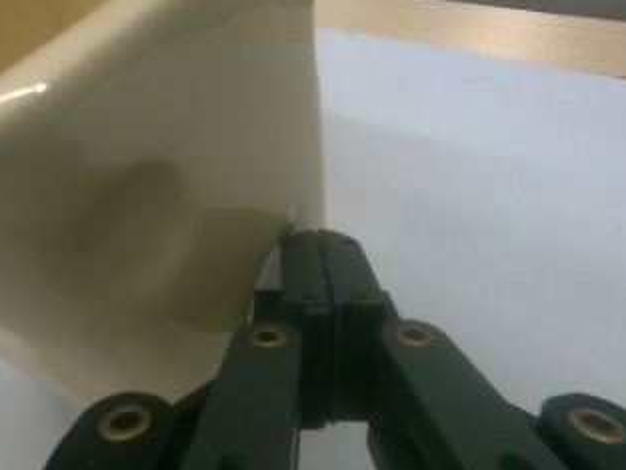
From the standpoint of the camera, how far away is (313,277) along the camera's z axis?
8.8 centimetres

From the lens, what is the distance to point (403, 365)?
65 millimetres

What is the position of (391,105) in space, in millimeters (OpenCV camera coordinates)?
(37, -62, 212)

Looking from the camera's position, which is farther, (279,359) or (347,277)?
(347,277)

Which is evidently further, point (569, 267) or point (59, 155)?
point (569, 267)

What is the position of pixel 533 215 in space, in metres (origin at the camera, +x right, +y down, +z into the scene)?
(0.081, -0.007, 0.168)

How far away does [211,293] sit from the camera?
0.327 ft

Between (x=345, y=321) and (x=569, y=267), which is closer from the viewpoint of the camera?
(x=345, y=321)

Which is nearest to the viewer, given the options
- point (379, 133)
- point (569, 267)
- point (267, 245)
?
point (267, 245)

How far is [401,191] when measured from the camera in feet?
0.583

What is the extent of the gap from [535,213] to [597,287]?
0.034 meters

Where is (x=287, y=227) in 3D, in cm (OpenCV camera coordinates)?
(-0.7, -0.2, 12.1)

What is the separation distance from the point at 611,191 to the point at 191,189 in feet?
0.536

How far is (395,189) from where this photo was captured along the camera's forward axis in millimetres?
178

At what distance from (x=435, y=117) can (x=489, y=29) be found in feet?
0.414

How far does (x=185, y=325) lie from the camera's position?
0.097 m

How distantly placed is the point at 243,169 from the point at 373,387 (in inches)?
1.98

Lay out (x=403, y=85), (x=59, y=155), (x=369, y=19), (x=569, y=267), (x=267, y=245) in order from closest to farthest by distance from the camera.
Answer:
(x=59, y=155) < (x=267, y=245) < (x=569, y=267) < (x=403, y=85) < (x=369, y=19)

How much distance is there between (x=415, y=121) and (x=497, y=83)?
50 mm

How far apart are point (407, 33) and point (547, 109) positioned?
12.1cm

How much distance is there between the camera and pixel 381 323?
0.079 metres

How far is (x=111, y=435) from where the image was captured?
0.052 meters

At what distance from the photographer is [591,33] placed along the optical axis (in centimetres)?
27.8
